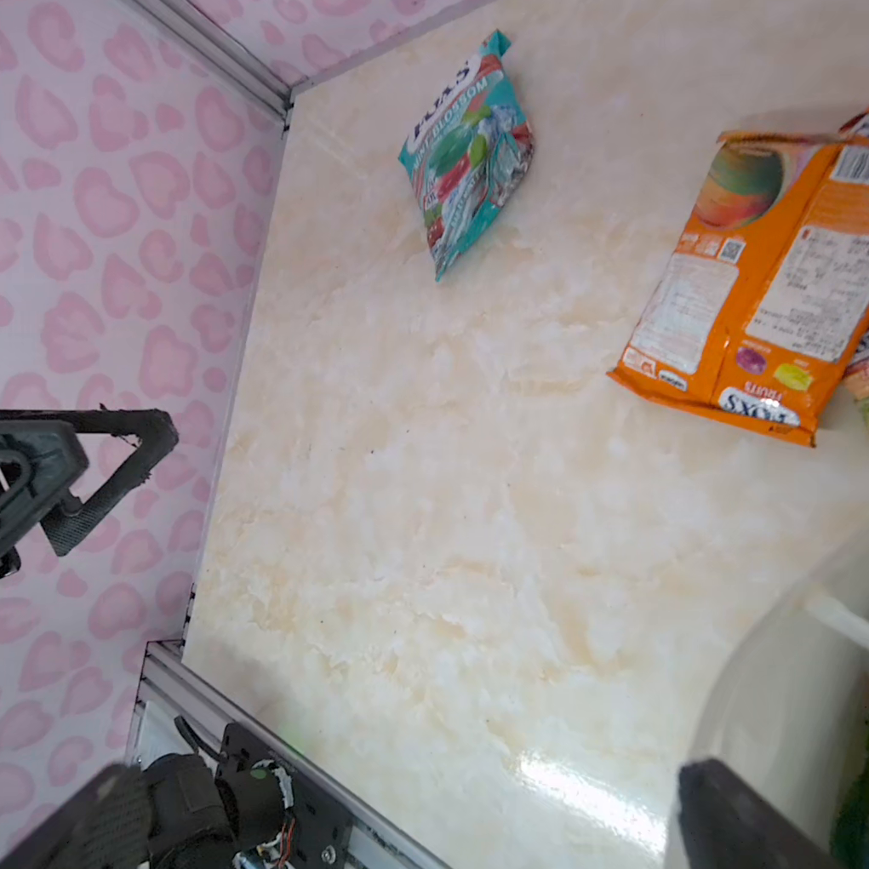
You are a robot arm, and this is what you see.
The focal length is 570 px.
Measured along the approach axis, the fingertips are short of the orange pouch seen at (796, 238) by 26.9cm.
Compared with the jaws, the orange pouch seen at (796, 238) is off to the right.
